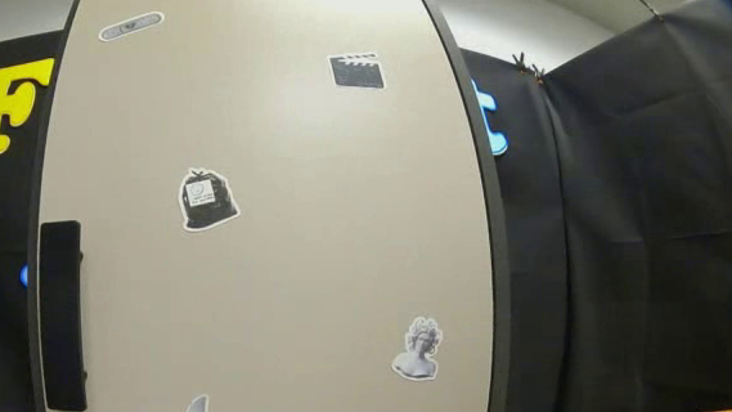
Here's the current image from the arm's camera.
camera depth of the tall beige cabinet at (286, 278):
281 mm
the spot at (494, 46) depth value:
1209 mm
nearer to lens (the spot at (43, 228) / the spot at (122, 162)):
the spot at (43, 228)
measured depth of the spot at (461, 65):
385 mm
